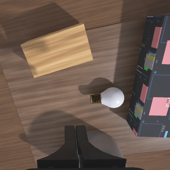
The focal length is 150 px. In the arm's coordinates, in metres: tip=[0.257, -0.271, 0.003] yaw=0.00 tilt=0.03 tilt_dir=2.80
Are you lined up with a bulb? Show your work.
Bulb: pixel (109, 98)
Spot straight below the gripper: (71, 85)
Offset right in the picture ≈ 0.049 m
Offset up in the picture ≈ -0.007 m
Picture right, in the arm's axes = (cos(yaw), sin(yaw)) = (cos(0.00), sin(0.00)) = (1.000, 0.000)
Picture up, in the arm's axes = (-sin(yaw), cos(yaw)) = (0.000, 1.000)
Move = offset right × picture right + offset up × picture up = 0.049 × (1.000, 0.000) + (-0.007) × (0.000, 1.000) = (0.049, -0.007) m
New position = tip + move = (0.257, -0.271) + (0.049, -0.007) = (0.306, -0.278) m
Distance to move = √(0.049² + (-0.007)²) = 0.049 m
Lined up (within 0.02 m)? 0.049 ≥ 0.02, so no
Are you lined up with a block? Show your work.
Block: pixel (57, 50)
Spot straight below the gripper: (71, 85)
Offset right in the picture ≈ -0.017 m
Offset up in the picture ≈ 0.059 m
Picture right, in the arm's axes = (cos(yaw), sin(yaw)) = (cos(0.00), sin(0.00)) = (1.000, 0.000)
Picture up, in the arm's axes = (-sin(yaw), cos(yaw)) = (0.000, 1.000)
Move = offset right × picture right + offset up × picture up = -0.017 × (1.000, 0.000) + 0.059 × (0.000, 1.000) = (-0.017, 0.059) m
New position = tip + move = (0.257, -0.271) + (-0.017, 0.059) = (0.240, -0.212) m
Distance to move = √((-0.017)² + 0.059²) = 0.061 m
Lined up (within 0.02 m)? 0.061 ≥ 0.02, so no
